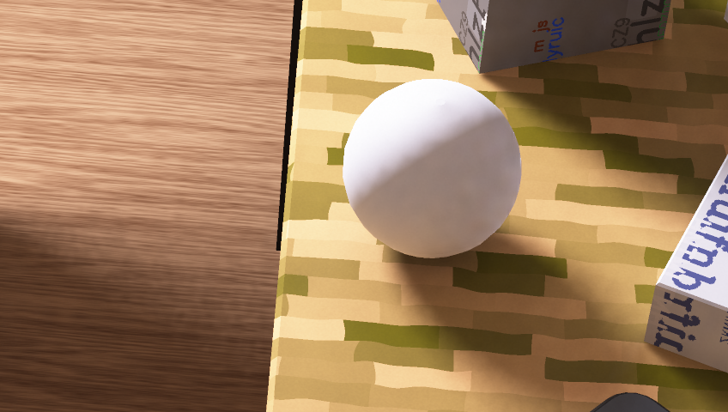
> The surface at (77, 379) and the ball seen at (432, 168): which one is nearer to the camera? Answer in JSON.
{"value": "ball seen at (432, 168)"}
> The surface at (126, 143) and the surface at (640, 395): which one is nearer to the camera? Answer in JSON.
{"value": "surface at (640, 395)"}
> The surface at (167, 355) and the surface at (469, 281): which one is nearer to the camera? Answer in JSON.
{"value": "surface at (469, 281)"}
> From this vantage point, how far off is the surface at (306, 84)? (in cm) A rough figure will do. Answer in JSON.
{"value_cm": 94}
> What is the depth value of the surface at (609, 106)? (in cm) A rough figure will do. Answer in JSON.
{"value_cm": 95}
